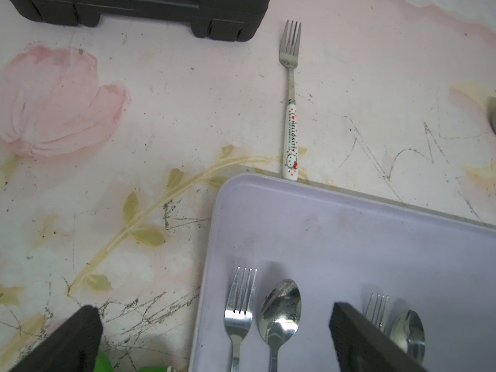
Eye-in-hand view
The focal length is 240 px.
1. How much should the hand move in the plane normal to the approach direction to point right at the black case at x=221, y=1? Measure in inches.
You'd move 0.2in right and 4.9in up.
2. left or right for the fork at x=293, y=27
It's right for the fork at x=293, y=27.
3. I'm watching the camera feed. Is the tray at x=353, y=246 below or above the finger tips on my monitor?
The tray at x=353, y=246 appears above the finger tips in the frame.
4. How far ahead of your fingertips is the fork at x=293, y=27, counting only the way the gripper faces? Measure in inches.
11.2in ahead.
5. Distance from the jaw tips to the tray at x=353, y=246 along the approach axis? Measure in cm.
Estimated 12.6cm.
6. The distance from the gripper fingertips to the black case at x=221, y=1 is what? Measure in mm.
roughly 240mm
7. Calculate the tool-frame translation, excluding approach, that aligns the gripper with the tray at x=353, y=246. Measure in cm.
Go 13.7cm right and 7.6cm down.
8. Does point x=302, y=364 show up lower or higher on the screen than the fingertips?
In the image, point x=302, y=364 appears lower than the fingertips.
